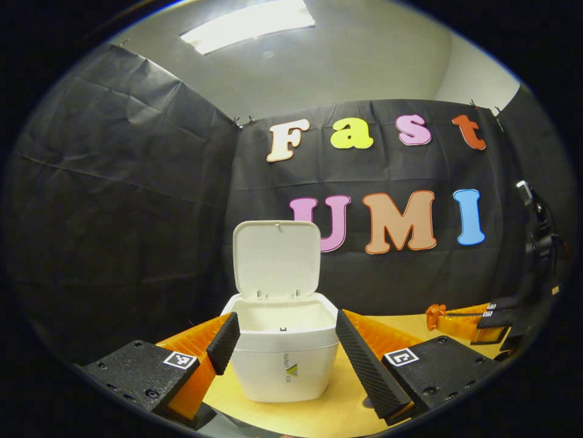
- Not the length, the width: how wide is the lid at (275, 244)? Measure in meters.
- Approx. 0.196 m
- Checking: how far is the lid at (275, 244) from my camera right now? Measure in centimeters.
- Approx. 41.9 cm
